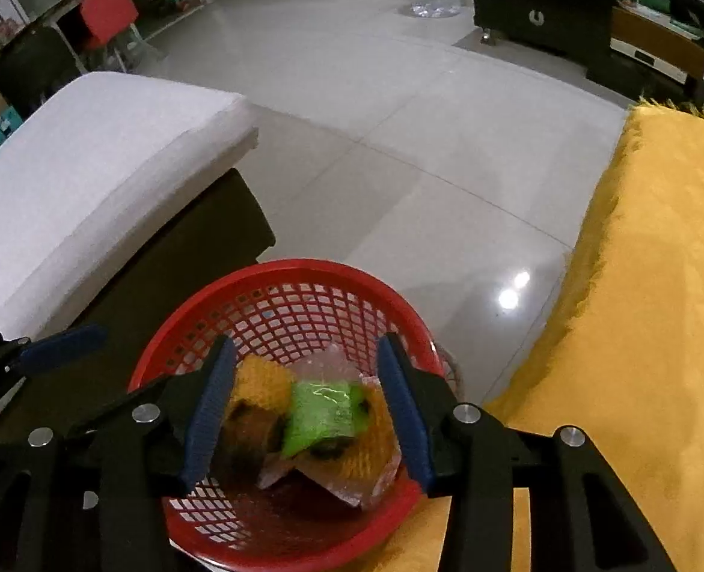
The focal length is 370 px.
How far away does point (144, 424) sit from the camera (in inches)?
2.69

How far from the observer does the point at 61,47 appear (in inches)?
49.62

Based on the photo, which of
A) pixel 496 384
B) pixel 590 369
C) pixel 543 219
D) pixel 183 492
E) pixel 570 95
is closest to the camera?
pixel 183 492

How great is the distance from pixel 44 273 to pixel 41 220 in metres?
0.087

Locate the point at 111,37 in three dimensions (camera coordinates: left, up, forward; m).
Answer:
(1.375, 1.444, 1.461)

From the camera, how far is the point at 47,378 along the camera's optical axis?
0.382 metres

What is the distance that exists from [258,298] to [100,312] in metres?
0.294

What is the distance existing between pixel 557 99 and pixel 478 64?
31.4 cm

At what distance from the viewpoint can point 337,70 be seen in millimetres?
1193

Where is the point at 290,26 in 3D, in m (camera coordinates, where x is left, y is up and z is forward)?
(0.287, 1.353, 1.576)

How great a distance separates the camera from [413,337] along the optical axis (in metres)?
0.220

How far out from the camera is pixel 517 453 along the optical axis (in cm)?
7.4

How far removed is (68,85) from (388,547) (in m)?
1.131

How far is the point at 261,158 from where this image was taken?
100.0 cm

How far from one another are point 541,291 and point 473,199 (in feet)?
0.846

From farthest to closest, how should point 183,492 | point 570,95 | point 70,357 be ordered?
point 570,95
point 70,357
point 183,492

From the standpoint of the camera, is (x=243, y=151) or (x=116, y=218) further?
(x=243, y=151)

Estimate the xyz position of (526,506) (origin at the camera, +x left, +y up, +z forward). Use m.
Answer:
(-0.099, -0.122, 0.162)

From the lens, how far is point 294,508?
0.304m

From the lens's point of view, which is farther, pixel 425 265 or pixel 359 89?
pixel 359 89

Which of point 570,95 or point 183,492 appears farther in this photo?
point 570,95

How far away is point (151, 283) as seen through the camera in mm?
464

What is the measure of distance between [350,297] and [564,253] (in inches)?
23.37
